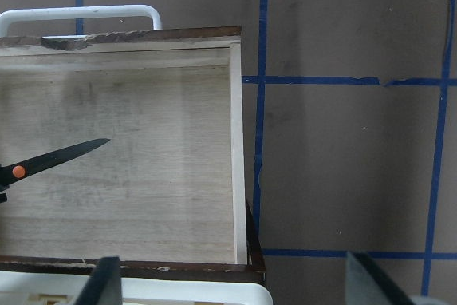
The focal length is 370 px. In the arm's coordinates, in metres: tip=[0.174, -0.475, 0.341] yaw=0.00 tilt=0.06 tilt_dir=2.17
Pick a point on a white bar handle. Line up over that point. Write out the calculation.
White bar handle: at (7, 17)
Going straight down, the gripper lands at: (224, 172)
Error right in the picture ≈ -0.208 m
Error up in the picture ≈ 0.157 m
Picture right, in the arm's axes = (cos(yaw), sin(yaw)) = (cos(0.00), sin(0.00)) = (1.000, 0.000)
Picture up, in the arm's axes = (-sin(yaw), cos(yaw)) = (0.000, 1.000)
Move = error right * picture right + error up * picture up = -0.208 * (1.000, 0.000) + 0.157 * (0.000, 1.000) = (-0.208, 0.157) m
Goal = tip + move = (0.174, -0.475) + (-0.208, 0.157) = (-0.034, -0.318) m
Distance to move = sqrt((-0.208)^2 + 0.157^2) = 0.261 m
Lined up to begin with (within 0.02 m)? 0.261 >= 0.02, so no
